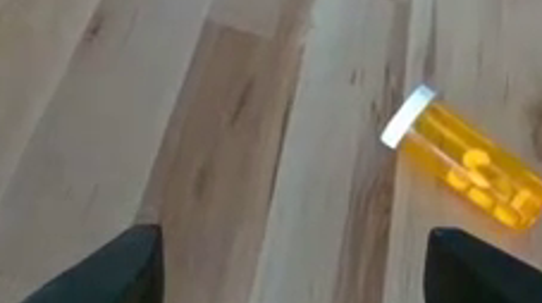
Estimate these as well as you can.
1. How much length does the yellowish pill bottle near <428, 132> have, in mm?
65 millimetres.
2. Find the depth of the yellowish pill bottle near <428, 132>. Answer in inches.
11.6 inches.
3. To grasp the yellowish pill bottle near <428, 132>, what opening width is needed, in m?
0.023 metres.
